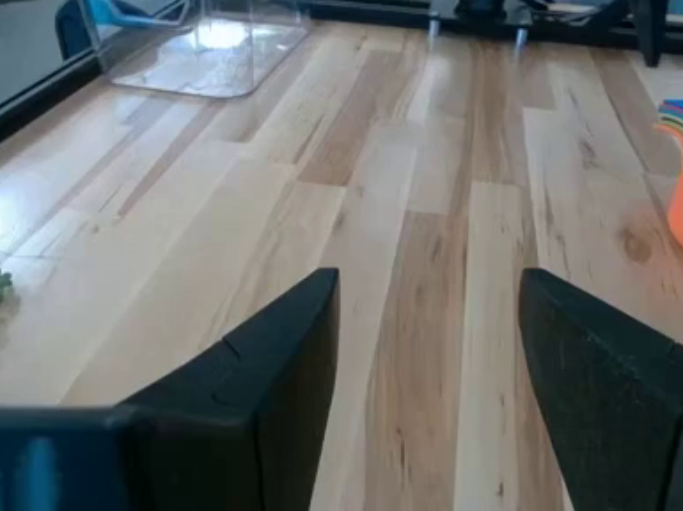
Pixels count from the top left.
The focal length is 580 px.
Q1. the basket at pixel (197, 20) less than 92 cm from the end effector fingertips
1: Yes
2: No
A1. 1

